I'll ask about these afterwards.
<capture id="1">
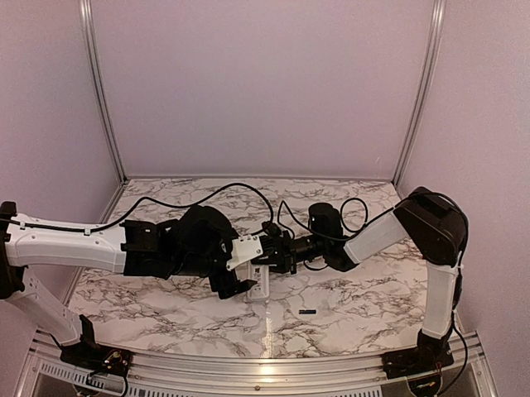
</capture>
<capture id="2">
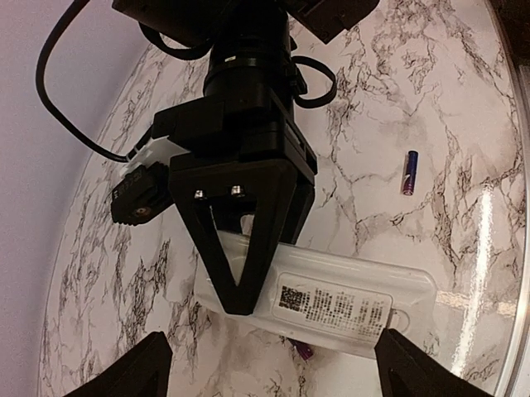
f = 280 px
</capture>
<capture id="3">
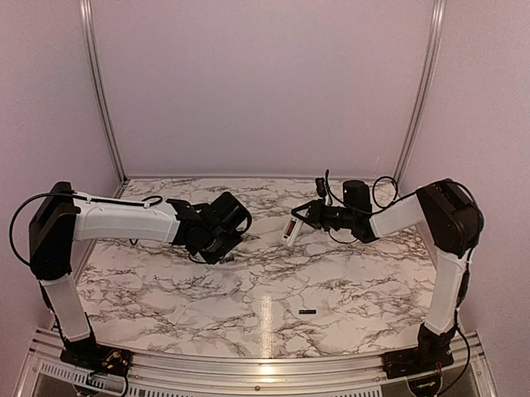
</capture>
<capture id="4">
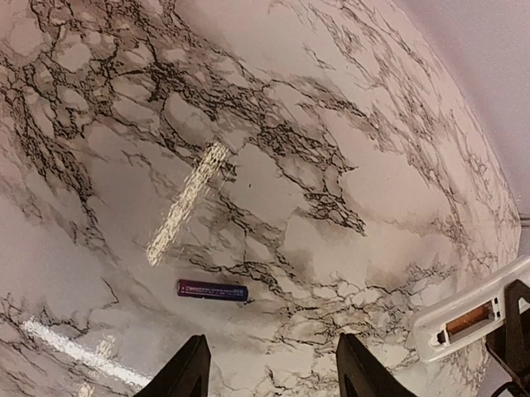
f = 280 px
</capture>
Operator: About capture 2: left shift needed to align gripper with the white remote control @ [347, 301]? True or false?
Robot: False
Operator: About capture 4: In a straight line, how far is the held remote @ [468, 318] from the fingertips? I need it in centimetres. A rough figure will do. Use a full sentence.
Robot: The gap between the jaw tips and the held remote @ [468, 318] is about 19 cm.
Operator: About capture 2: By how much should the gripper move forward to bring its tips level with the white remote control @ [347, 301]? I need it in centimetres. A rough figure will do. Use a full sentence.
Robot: Counting only the direction the gripper points, the white remote control @ [347, 301] is ahead of the jaw tips by 3 cm.
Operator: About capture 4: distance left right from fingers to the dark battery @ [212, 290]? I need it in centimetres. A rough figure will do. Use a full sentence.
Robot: The lateral offset of the dark battery @ [212, 290] from the gripper fingertips is 4 cm left.
